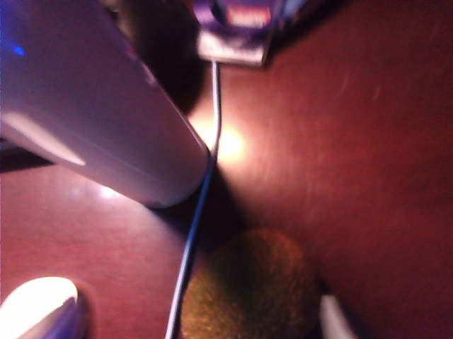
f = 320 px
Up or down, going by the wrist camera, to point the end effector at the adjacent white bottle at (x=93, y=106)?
up
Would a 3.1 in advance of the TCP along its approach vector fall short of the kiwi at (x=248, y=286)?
No.
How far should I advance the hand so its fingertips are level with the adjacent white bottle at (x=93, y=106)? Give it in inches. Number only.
2.1
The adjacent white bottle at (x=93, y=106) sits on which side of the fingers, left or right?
left
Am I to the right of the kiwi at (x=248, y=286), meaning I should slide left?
No.
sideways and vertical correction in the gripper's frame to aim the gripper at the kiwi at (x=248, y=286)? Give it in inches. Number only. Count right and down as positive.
0.6, 1.4
